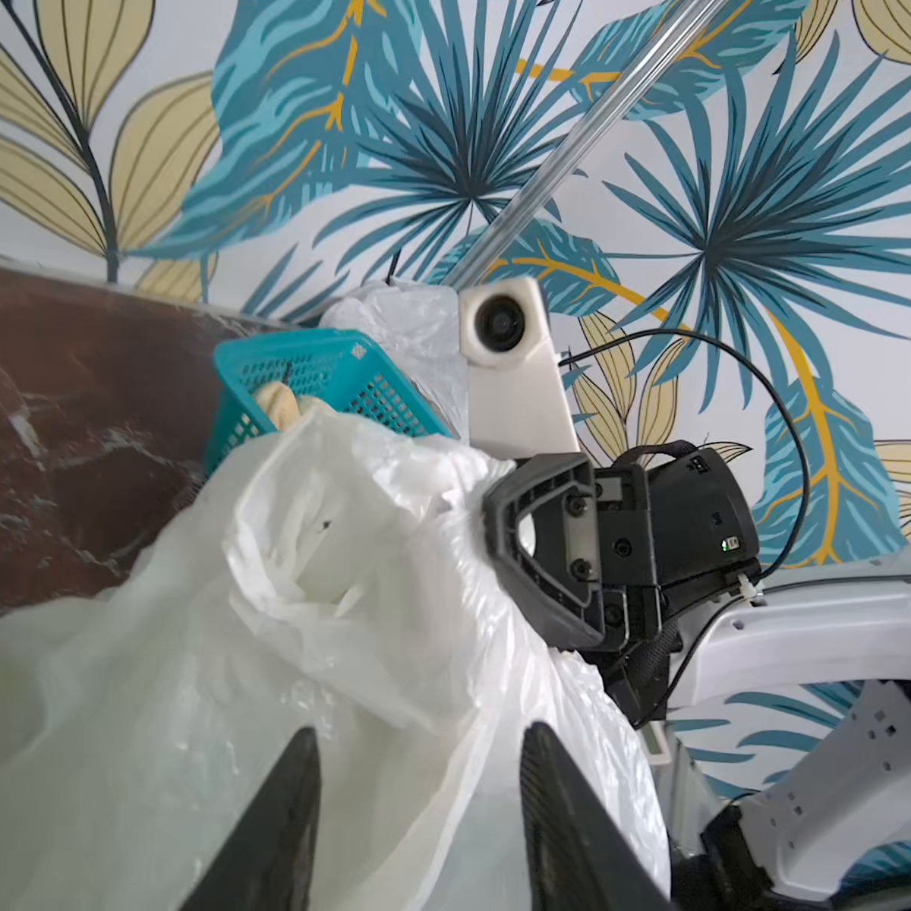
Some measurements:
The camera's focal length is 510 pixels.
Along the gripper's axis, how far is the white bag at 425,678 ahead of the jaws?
3 cm
